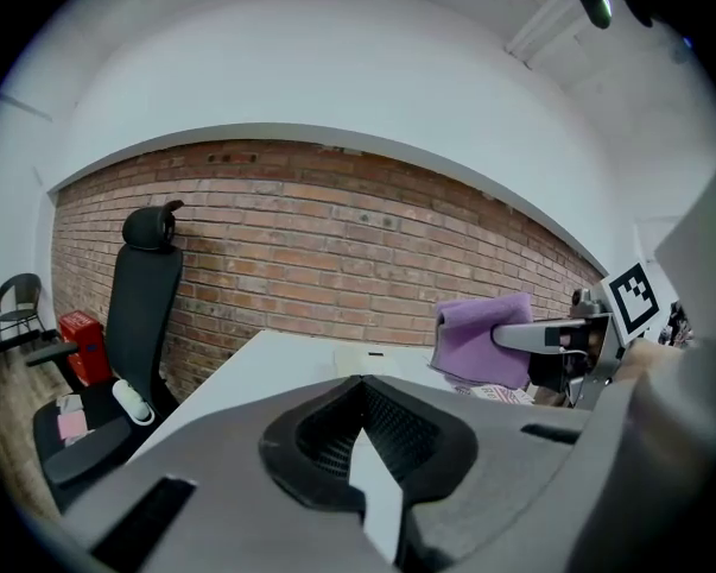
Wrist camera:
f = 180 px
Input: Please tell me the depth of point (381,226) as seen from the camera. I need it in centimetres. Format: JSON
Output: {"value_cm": 62.2}
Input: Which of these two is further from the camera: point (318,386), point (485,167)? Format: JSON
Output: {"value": "point (485,167)"}
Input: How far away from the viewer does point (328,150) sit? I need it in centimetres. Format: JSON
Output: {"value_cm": 56.6}
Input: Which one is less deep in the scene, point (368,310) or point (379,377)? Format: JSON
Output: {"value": "point (379,377)"}
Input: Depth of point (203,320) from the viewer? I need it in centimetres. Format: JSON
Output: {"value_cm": 57.1}
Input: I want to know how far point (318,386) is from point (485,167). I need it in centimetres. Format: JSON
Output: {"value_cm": 79.9}
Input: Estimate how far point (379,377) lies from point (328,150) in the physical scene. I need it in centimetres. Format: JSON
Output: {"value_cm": 73.5}
